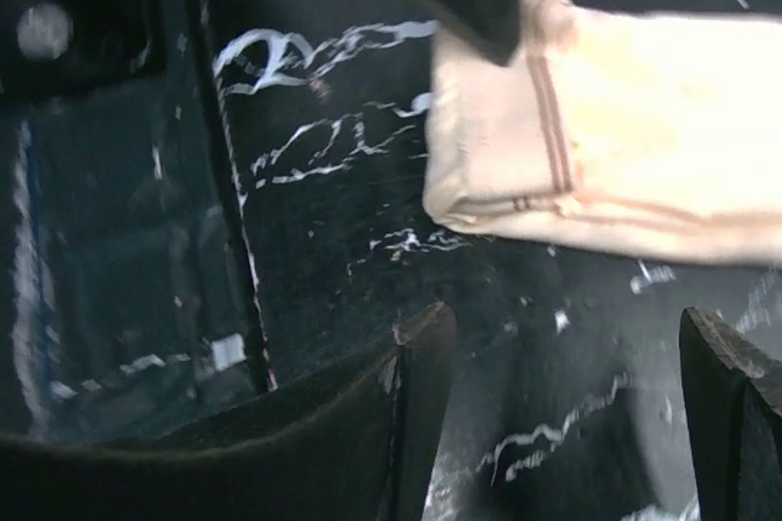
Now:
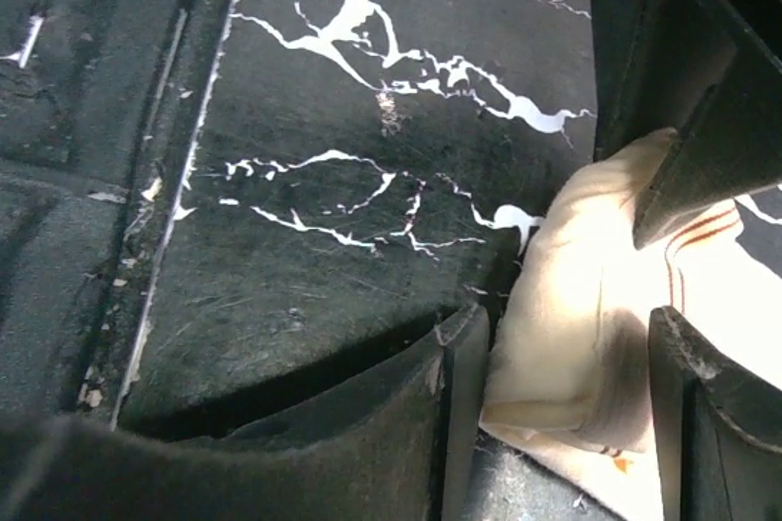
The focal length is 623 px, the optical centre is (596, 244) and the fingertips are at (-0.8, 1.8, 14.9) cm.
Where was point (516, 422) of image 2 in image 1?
[455, 212]
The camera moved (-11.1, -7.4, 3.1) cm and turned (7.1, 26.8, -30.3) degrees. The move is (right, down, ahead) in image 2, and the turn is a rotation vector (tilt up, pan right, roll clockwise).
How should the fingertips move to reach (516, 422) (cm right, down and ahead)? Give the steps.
Same point in image 1: (455, 212)
Lens distortion: small
Without the rotation = (455, 212) rotated by (-7.1, -26.8, 30.3) degrees = (128, 117)
Parallax in x = 128 − 516 = -388 px
Pixels from centre = 128 − 596 = -468 px
Depth = (focal length × move right − pixels from centre × move ahead) ÷ parallax = (623 × (-11.1) − (-468) × 3.1) ÷ (-388) = (-6915.3 − (-1450.8)) ÷ (-388) = -5464.5 ÷ (-388) = 14.1 cm
Right of the camera = (x − centre x) × depth ÷ focal length = (516 − 596) × 14.1 ÷ 623 = -1.8 cm
Down from the camera = (y − centre y) × depth ÷ focal length = (422 − 244) × 14.1 ÷ 623 = 4.0 cm
From the fingertips = (right, down, depth) − fingertips = (-1.8, 4.0, 14.1) − (-0.8, 1.8, 14.9) = (-1.0, 2.2, -0.8) cm
If I closed now, would that point be between the fingertips? yes
